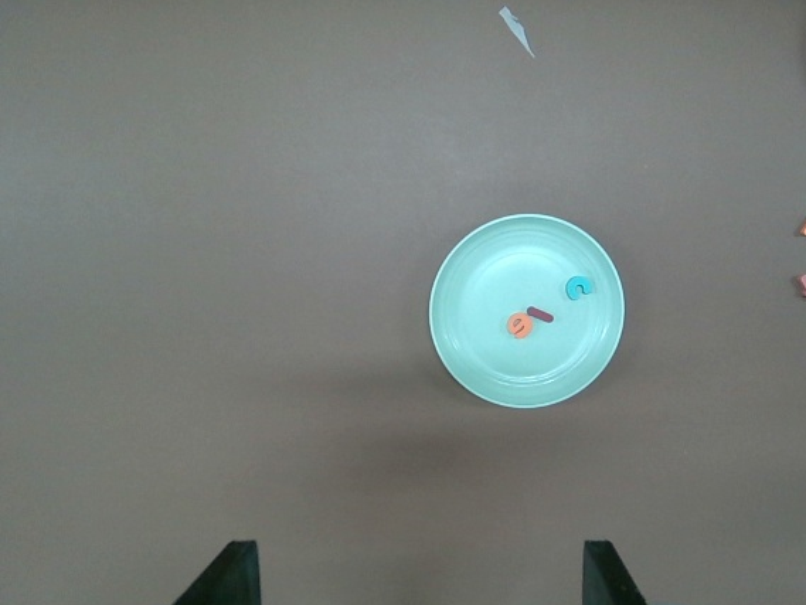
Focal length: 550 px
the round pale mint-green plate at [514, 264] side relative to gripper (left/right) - right
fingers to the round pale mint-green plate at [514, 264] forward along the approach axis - 41.6 centimetres
